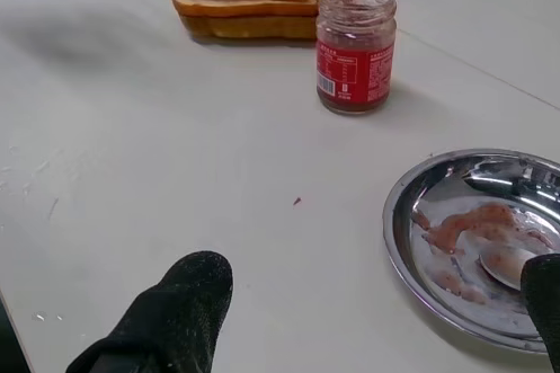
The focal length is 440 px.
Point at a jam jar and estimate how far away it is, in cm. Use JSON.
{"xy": [356, 10], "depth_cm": 29.9}
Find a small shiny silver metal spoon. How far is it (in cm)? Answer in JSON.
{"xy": [501, 259], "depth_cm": 24.6}
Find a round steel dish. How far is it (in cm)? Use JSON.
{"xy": [522, 200], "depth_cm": 27.7}
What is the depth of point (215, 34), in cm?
41.4
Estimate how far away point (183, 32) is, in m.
0.436
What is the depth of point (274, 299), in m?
0.237
